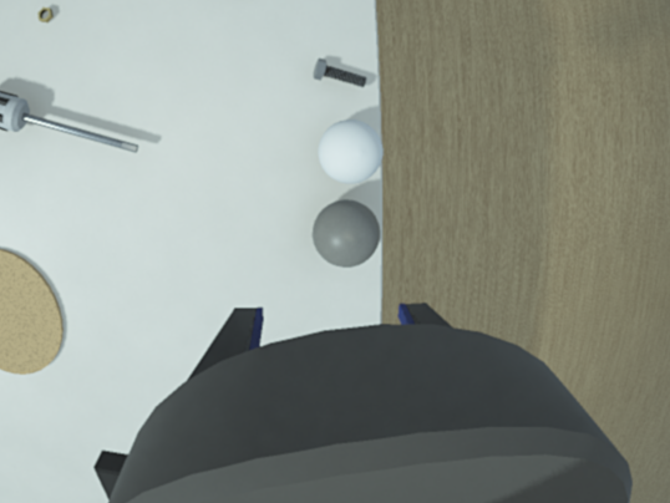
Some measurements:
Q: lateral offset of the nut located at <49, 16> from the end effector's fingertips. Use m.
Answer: Probably 0.177 m to the left.
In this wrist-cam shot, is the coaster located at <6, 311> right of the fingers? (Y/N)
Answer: N
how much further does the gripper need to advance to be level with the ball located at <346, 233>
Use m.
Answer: Around 0.107 m forward.
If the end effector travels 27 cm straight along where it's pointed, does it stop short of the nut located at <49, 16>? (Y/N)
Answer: N
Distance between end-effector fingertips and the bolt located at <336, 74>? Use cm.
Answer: The fingertips are 17.2 cm from the bolt located at <336, 74>.
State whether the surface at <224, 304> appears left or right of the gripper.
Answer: It's left for the surface at <224, 304>.
